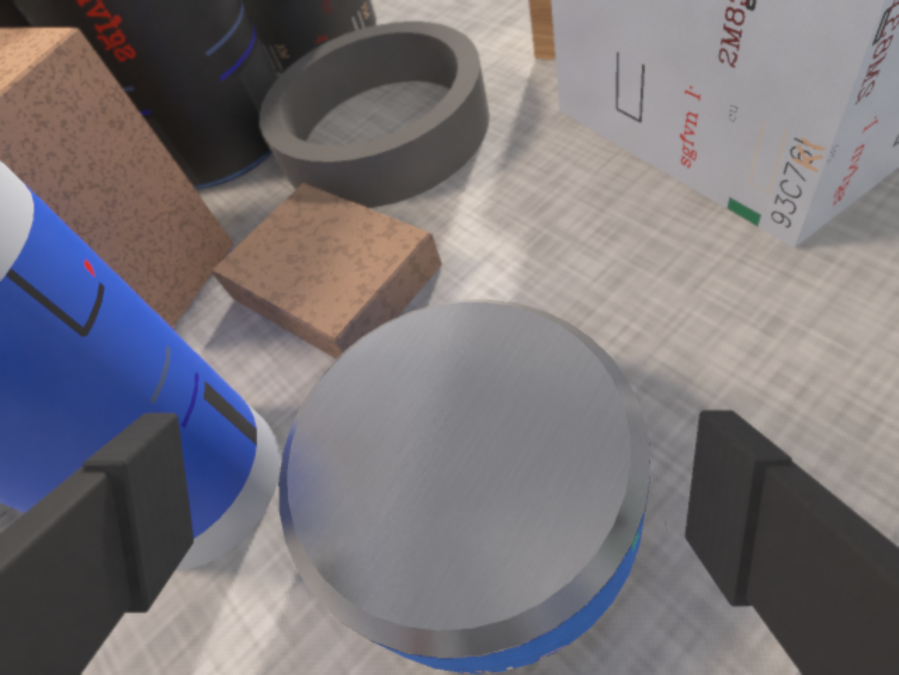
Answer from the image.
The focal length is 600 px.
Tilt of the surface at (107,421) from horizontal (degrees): 90°
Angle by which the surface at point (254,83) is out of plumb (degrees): 0°
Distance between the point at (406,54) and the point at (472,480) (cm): 21.6 cm
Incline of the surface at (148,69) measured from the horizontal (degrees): 90°
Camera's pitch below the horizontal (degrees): 53°
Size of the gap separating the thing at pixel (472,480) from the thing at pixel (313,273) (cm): 1.7 cm
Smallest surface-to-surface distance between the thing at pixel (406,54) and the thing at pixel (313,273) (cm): 0.4 cm
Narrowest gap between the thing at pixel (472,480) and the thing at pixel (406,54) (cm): 8.2 cm
